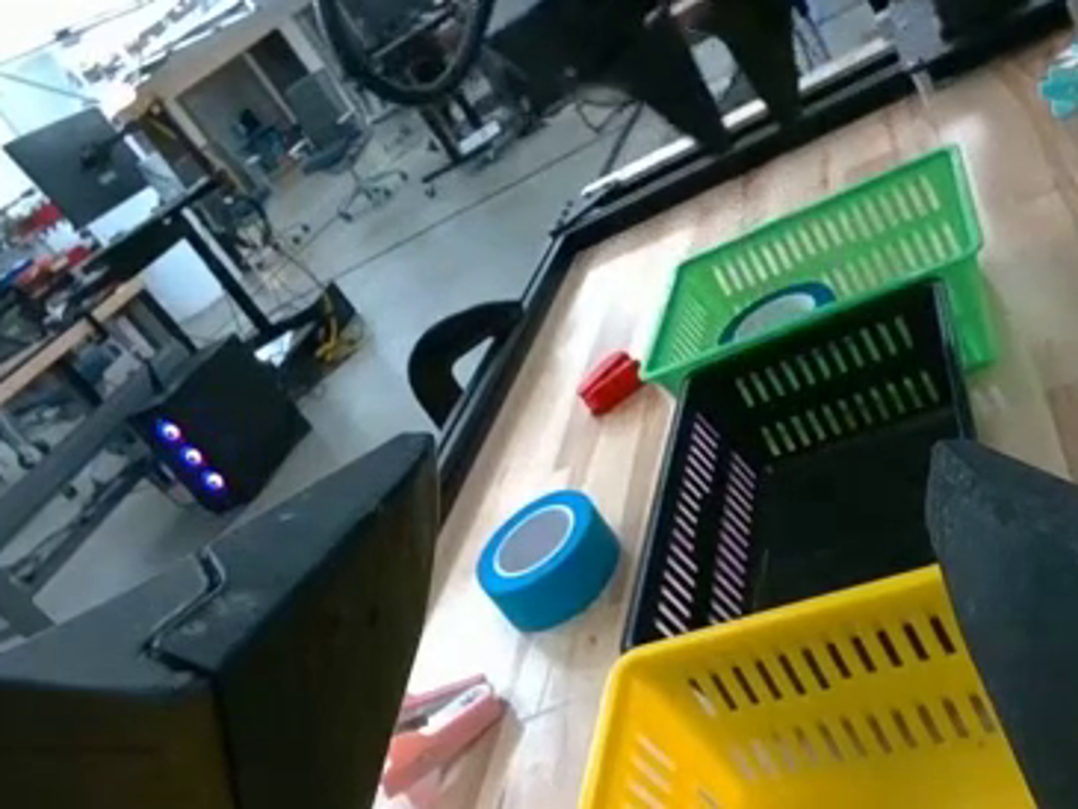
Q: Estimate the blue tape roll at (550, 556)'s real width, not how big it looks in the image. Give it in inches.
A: 2.3
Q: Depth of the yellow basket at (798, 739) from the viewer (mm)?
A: 271
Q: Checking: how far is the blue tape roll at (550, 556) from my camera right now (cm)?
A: 40.8
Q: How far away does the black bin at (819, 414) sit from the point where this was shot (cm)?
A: 39.8
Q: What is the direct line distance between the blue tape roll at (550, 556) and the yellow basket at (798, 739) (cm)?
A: 15.9
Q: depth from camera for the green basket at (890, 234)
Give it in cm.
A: 46.7
